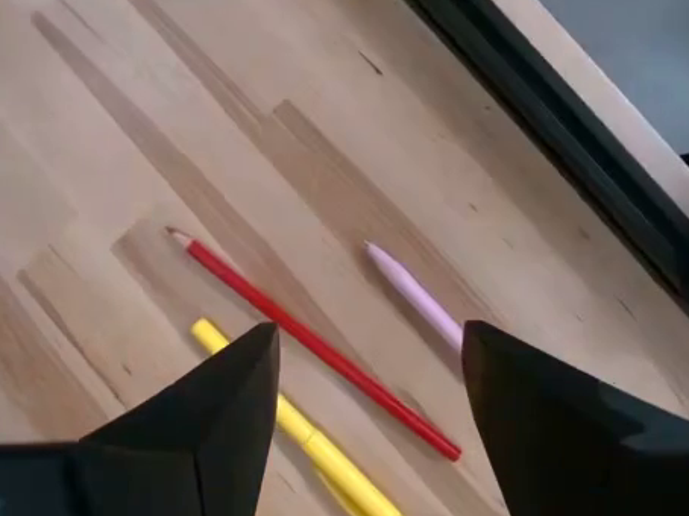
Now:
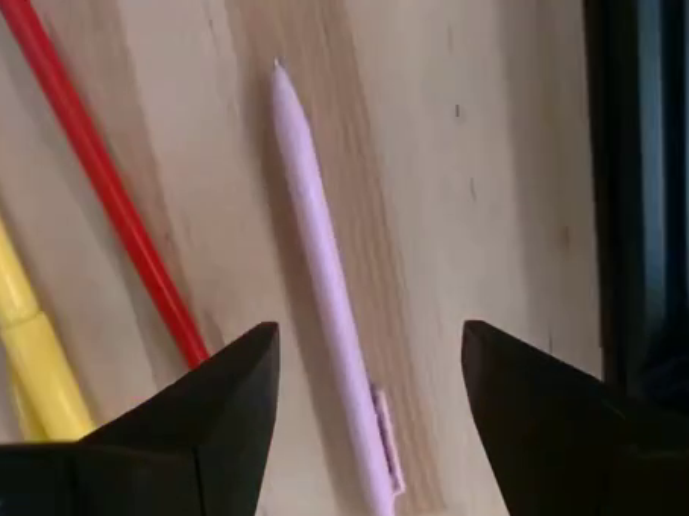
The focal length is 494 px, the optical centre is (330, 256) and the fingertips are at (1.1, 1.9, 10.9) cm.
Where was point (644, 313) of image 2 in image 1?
[659, 255]
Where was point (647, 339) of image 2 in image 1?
[673, 267]
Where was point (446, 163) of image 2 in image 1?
[483, 236]
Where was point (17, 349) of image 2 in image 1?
[312, 452]
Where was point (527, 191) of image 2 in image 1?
[540, 223]
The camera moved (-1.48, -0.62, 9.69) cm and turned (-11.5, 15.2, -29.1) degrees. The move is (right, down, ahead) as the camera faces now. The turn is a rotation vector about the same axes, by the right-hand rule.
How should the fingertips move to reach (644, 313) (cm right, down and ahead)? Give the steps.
Same point in image 1: (659, 255)
Lens distortion: small
Without the rotation = (659, 255) rotated by (11.5, -15.2, 29.1) degrees = (486, 275)
Parallax in x = 486 − 644 = -158 px
Pixels from centre = 486 − 330 = 156 px
Depth = (focal length × move right − pixels from centre × move ahead) ÷ parallax = (494 × (-1.48) − 156 × 9.69) ÷ (-158) = (-731.12 − 1511.64) ÷ (-158) = -2242.76 ÷ (-158) = 14.2 cm
Right of the camera = (x − centre x) × depth ÷ focal length = (644 − 330) × 14.2 ÷ 494 = 9.0 cm
Down from the camera = (y − centre y) × depth ÷ focal length = (313 − 256) × 14.2 ÷ 494 = 1.6 cm
From the fingertips = (right, down, depth) − fingertips = (9.0, 1.6, 14.2) − (1.1, 1.9, 10.9) = (7.9, -0.3, 3.3) cm
If I closed now, would that point be between the fingertips? no
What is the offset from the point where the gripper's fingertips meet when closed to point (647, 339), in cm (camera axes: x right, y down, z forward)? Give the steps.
Same point in image 1: (673, 267)
Lens distortion: small
Without the rotation = (673, 267) rotated by (11.5, -15.2, 29.1) degrees = (489, 290)
Parallax in x = 489 − 647 = -158 px
Pixels from centre = 489 − 330 = 159 px
Depth = (focal length × move right − pixels from centre × move ahead) ÷ parallax = (494 × (-1.48) − 159 × 9.69) ÷ (-158) = (-731.12 − 1540.71) ÷ (-158) = -2271.83 ÷ (-158) = 14.4 cm
Right of the camera ≈ 9.4 cm
Down from the camera ≈ 2.4 cm
From the fingertips = (right, down, depth) − fingertips = (9.4, 2.4, 14.4) − (1.1, 1.9, 10.9) = (8.3, 0.5, 3.5) cm
If I closed now, would that point be between the fingertips? no
